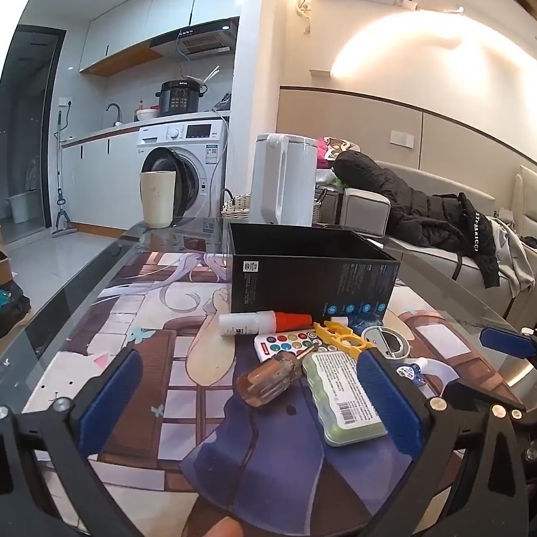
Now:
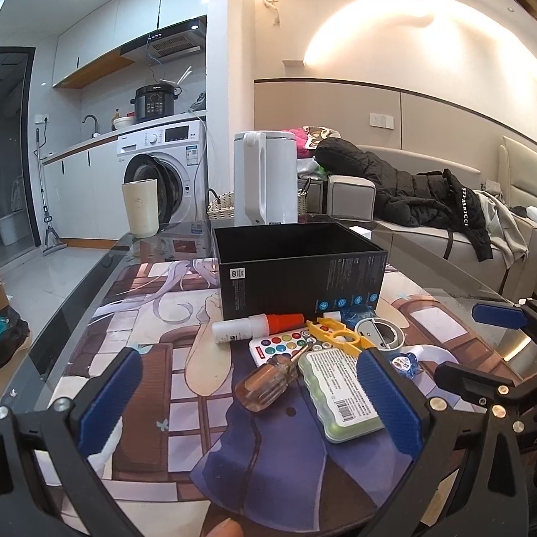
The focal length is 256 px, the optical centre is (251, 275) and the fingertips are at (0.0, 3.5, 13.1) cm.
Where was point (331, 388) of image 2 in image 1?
[334, 389]
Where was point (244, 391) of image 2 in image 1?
[245, 384]
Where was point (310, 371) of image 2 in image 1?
[314, 371]
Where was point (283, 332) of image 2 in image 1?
[290, 331]
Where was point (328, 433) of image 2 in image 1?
[328, 435]
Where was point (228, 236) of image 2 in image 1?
[244, 230]
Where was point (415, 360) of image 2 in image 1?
[419, 372]
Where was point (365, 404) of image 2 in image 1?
[367, 409]
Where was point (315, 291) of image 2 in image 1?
[325, 293]
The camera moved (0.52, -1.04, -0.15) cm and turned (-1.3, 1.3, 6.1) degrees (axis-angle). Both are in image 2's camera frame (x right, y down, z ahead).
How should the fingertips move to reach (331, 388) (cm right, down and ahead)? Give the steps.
Match in image 1: (334, 389)
Lens distortion: significant, but it mostly cancels in the depth
Corrected for the turn = (334, 389) rotated by (1.3, -1.3, -6.1) degrees = (338, 372)
Shift in y = 372 - 388 = -16 px
Pixels from centre = 372 - 275 = 97 px
Depth = (focal length * move down - pixels from centre * move ahead) / shift = (256 * (-1.04) - 97 * (-0.15)) / (-16) = (-266.24 - (-14.55)) / (-16) = -251.69 / (-16) = 15.7 cm
Right of the camera: about 5.5 cm
Down from the camera: about 7.8 cm
From the fingertips = (right, down, depth) - fingertips = (5.5, 7.8, 15.7) - (0.0, 3.5, 13.1) = (5.5, 4.3, 2.6) cm
Between the fingers? no
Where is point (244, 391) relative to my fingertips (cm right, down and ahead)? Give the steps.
Match in image 1: (245, 384)
Lens distortion: too large to triangulate
Depth by eye: about 15.6 cm
Right of the camera: about -0.5 cm
Down from the camera: about 7.7 cm
From the fingertips = (right, down, depth) - fingertips = (-0.5, 7.7, 15.6) - (0.0, 3.5, 13.1) = (-0.5, 4.2, 2.5) cm
Between the fingers? no
